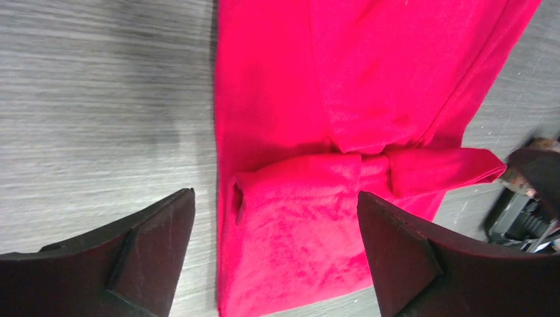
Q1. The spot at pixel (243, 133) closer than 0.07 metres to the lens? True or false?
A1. False

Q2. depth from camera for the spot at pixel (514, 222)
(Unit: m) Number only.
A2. 0.418

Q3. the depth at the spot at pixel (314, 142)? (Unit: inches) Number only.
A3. 7.5

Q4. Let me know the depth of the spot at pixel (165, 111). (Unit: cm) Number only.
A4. 15.4

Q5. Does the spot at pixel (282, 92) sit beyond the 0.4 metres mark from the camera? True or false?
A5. False

